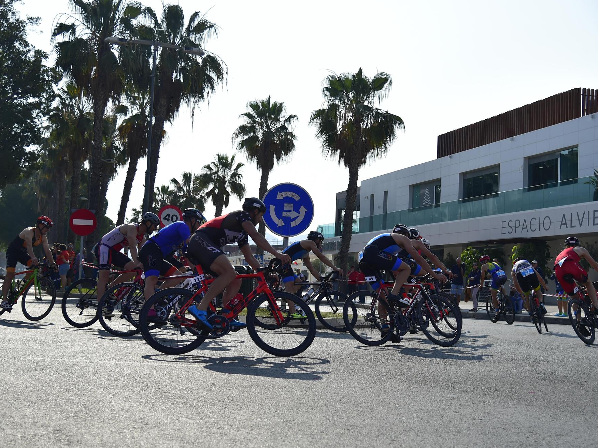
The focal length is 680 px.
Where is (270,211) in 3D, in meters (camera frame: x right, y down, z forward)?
(-0.52, -0.22, 12.23)

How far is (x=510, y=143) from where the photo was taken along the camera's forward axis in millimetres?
37039

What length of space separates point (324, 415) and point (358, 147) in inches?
1158

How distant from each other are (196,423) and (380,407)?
54.4 inches

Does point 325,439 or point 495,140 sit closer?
point 325,439

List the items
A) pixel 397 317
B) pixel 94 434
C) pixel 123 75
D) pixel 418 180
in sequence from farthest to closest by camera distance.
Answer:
pixel 418 180 → pixel 123 75 → pixel 397 317 → pixel 94 434

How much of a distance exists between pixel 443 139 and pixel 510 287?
30163mm

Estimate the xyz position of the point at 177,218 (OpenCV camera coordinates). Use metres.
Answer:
(-3.10, -0.13, 17.30)

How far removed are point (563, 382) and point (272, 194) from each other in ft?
22.8

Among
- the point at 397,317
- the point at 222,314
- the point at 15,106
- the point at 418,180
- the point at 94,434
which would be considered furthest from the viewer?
the point at 418,180

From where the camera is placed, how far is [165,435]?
377 centimetres

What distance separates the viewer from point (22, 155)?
115ft

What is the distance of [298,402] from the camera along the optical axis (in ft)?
15.9

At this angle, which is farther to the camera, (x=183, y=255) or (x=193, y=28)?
(x=193, y=28)

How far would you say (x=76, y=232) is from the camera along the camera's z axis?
2003cm

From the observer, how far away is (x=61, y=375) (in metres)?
5.52

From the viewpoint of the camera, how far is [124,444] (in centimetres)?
355

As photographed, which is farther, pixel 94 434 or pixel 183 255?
pixel 183 255

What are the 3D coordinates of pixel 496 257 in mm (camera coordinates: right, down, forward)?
(10039, 1730, 34801)

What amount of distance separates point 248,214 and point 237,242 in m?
0.53

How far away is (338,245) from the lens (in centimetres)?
4873

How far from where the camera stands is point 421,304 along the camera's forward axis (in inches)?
364

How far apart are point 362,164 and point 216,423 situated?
30.3 m
